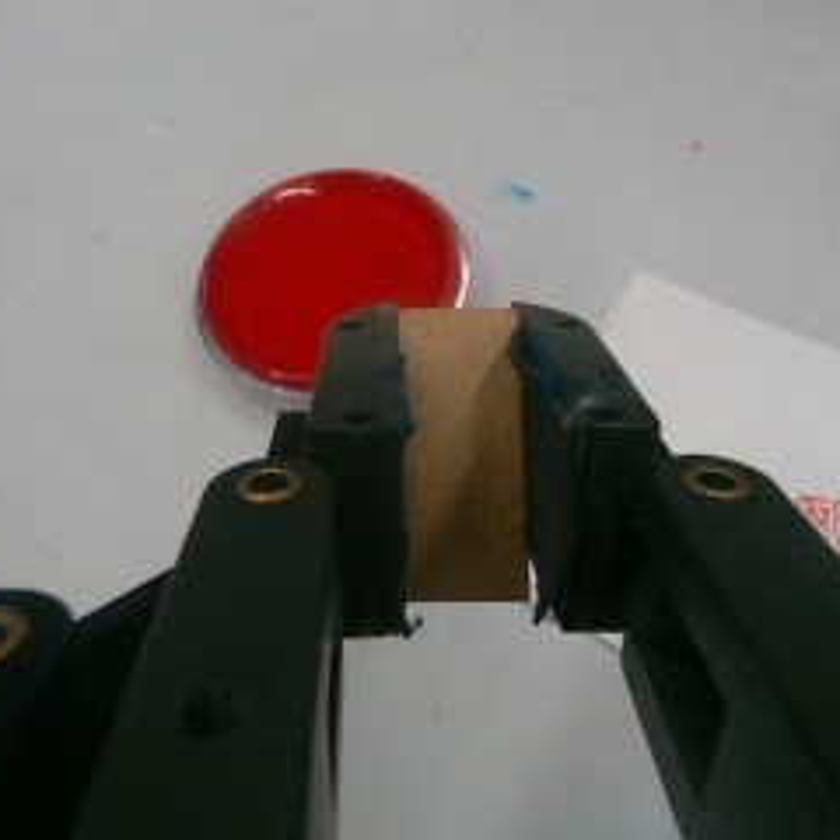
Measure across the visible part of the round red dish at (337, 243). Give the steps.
Actual size ≈ 7.8 cm
Edge pixels: (207, 340), (435, 203)
Apparent size = √((435 - 207)² + (340 - 203)²) = 266 px
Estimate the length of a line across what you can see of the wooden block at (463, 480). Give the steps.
Actual size ≈ 4.0 cm
Edge pixels: (457, 311), (468, 601)
Apparent size = √((468 - 457)² + (601 - 311)²) = 290 px
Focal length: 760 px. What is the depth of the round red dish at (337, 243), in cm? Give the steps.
Depth = focal length · actual size / apparent size = 760 · 7.8 / 266 = 22.3 cm
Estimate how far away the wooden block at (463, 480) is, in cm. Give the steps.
Depth = focal length · actual size / apparent size = 760 · 4.0 / 290 = 10.5 cm
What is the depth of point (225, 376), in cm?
22.5
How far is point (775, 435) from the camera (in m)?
0.20
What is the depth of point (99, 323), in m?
0.24
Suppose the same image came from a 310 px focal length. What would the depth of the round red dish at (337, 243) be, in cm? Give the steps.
Depth = focal length · actual size / apparent size = 310 · 7.8 / 266 = 9.1 cm
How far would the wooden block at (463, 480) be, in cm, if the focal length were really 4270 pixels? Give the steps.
Depth = focal length · actual size / apparent size = 4270 · 4.0 / 290 = 58.9 cm
